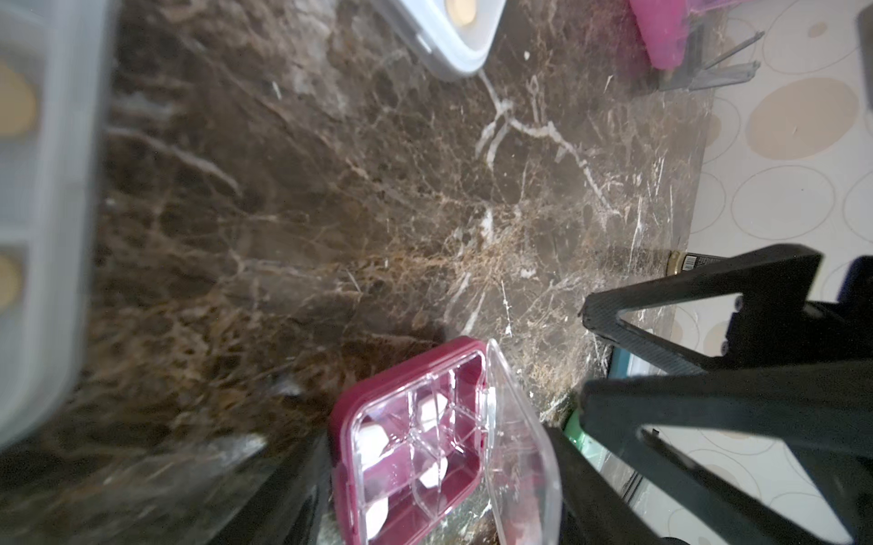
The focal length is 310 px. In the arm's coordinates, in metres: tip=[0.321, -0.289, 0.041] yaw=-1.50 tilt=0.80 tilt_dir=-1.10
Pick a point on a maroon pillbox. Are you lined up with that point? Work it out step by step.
Maroon pillbox: pixel (411, 439)
Where the gripper would land if lowered vertically: (396, 416)
Gap right in the image ≈ 0.006 m
Gap up in the image ≈ -0.011 m
Image right, in the arm's axes = (cos(yaw), sin(yaw)) = (cos(-1.50), sin(-1.50)) = (0.071, -0.997)
Image up, in the arm's axes = (-sin(yaw), cos(yaw)) = (0.997, 0.071)
Move = gap right × image right + gap up × image up = 0.006 × (0.071, -0.997) + (-0.011) × (0.997, 0.071) = (-0.011, -0.007) m
New position = tip + move = (0.321, -0.289) + (-0.011, -0.007) = (0.310, -0.296) m
Length of the move = √((-0.011)² + (-0.007)²) = 0.013 m
Lined up (within 0.02 m)? 0.013 < 0.02, so yes
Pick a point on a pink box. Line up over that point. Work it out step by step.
Pink box: pixel (660, 32)
Where the gripper would land if lowered vertically: (396, 416)
Gap right in the image ≈ 0.237 m
Gap up in the image ≈ 0.188 m
Image right, in the arm's axes = (cos(yaw), sin(yaw)) = (cos(-1.50), sin(-1.50)) = (0.071, -0.997)
Image up, in the arm's axes = (-sin(yaw), cos(yaw)) = (0.997, 0.071)
Move = gap right × image right + gap up × image up = 0.237 × (0.071, -0.997) + 0.188 × (0.997, 0.071) = (0.204, -0.223) m
New position = tip + move = (0.321, -0.289) + (0.204, -0.223) = (0.525, -0.512) m
Length of the move = √(0.204² + (-0.223)²) = 0.302 m
Already lined up (within 0.02 m)? 0.302 ≥ 0.02, so no
